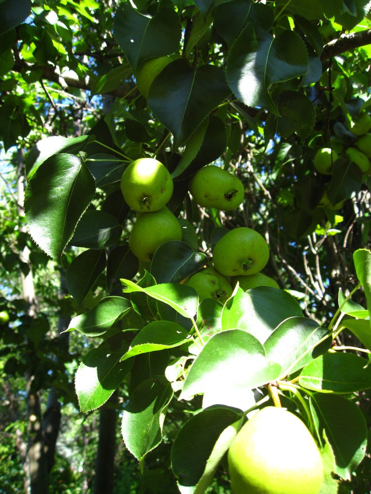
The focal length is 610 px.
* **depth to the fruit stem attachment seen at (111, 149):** 48.4 cm
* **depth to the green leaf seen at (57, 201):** 43.5 cm
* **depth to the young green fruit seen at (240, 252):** 46.8 cm
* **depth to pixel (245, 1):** 46.2 cm
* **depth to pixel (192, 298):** 40.3 cm
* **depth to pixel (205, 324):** 41.3 cm
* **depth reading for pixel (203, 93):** 46.8 cm
